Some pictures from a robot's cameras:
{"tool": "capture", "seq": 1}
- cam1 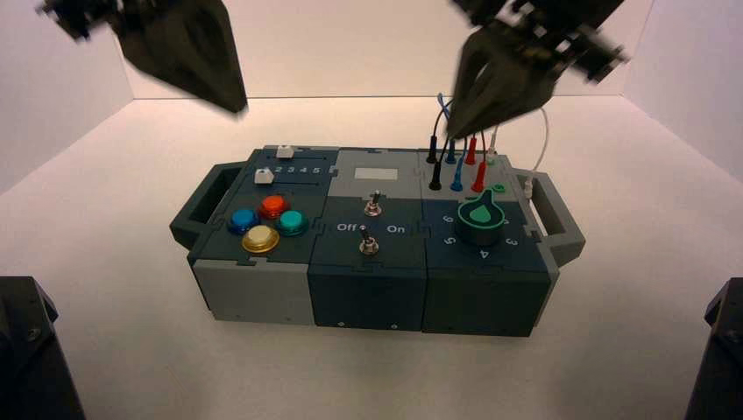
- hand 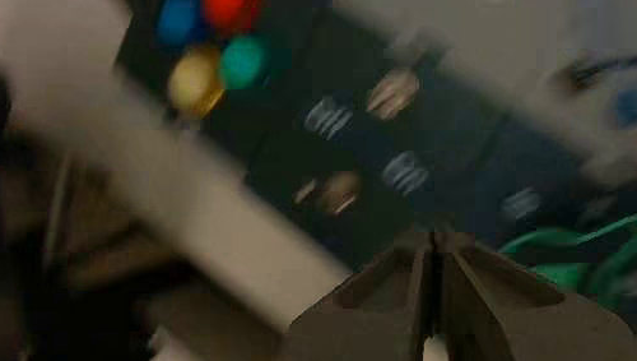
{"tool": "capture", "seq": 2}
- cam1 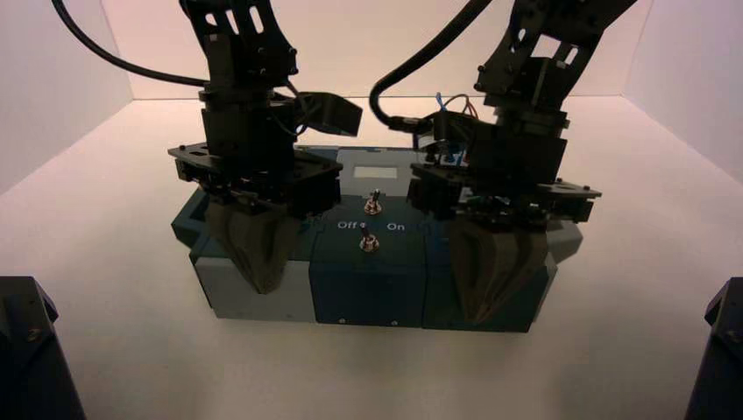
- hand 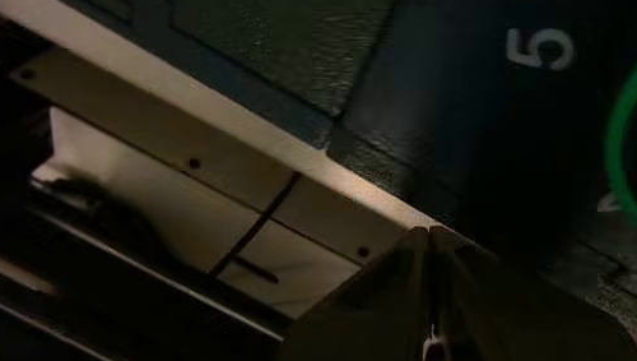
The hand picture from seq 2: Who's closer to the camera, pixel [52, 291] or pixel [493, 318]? pixel [493, 318]
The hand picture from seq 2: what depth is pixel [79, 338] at 0.322 m
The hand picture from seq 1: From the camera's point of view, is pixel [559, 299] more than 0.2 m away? no
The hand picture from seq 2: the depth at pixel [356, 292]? 0.097 m
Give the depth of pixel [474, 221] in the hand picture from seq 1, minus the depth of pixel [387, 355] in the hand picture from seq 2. 0.153 m
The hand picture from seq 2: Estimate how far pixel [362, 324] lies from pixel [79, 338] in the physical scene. 0.281 m
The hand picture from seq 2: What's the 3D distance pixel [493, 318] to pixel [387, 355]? 0.020 m
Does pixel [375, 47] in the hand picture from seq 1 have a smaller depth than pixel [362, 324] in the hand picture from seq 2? no
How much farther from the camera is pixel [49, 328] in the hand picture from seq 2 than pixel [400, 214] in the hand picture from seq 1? 0.076 m
